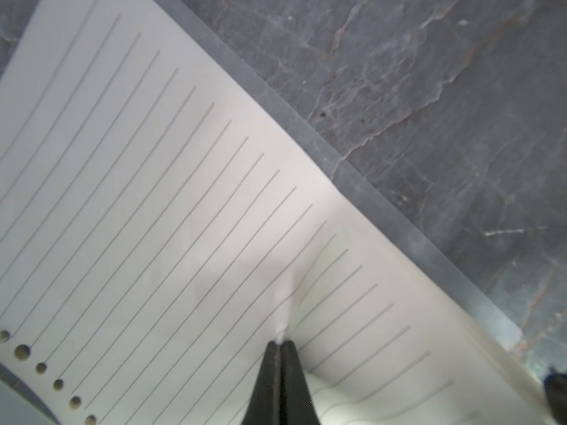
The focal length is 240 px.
Measured point to point, the spot at column 126, row 164 and the top page at pixel column 150, row 206 are 1.8 cm apart.
The top page at pixel column 150, row 206 is at a depth of 9.4 cm.
The distance between the camera and the spot at column 122, row 315 comes out to 9.9 cm.
In this image, the depth of the spot at column 287, row 196 is roughly 9.2 cm.
The spot at column 233, row 152 sits 9.1 cm from the camera.
The spot at column 314, row 113 lies at roughly 9.3 cm from the camera.
The image puts the spot at column 126, row 164 at a depth of 9.3 cm.
